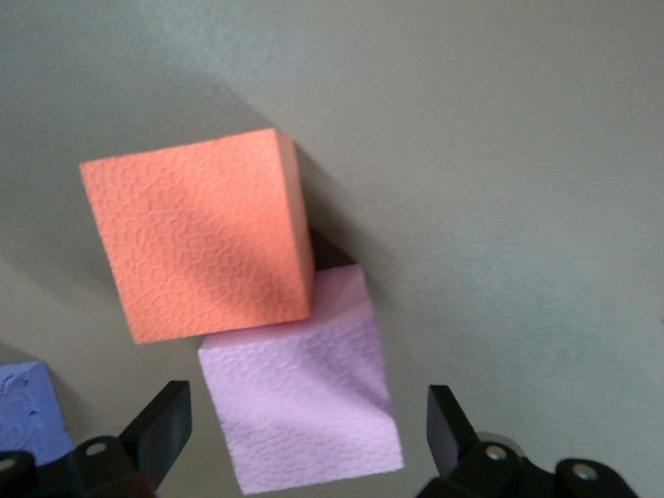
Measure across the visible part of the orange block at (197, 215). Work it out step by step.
True size ≈ 5.8 cm
Opposite edges: (185, 145), (219, 331)
Apparent size = √((219 − 185)² + (331 − 145)²) = 189 px
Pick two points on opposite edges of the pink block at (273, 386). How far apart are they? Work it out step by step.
True size ≈ 5.9 cm
Opposite edges: (211, 398), (384, 365)
Apparent size = √((384 − 211)² + (398 − 365)²) = 176 px
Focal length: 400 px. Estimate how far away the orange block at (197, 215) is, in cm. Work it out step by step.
Depth = focal length × true size ÷ apparent size = 400 × 5.8 ÷ 189 = 12.3 cm
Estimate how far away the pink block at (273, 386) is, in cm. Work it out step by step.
Depth = focal length × true size ÷ apparent size = 400 × 5.9 ÷ 176 = 13.4 cm
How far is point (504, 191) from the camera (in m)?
0.18
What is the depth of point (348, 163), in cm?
17.9
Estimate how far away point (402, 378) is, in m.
0.20
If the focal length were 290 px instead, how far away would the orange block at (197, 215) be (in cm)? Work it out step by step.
Depth = focal length × true size ÷ apparent size = 290 × 5.8 ÷ 189 = 8.9 cm
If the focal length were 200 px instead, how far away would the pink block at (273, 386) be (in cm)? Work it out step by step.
Depth = focal length × true size ÷ apparent size = 200 × 5.9 ÷ 176 = 6.7 cm
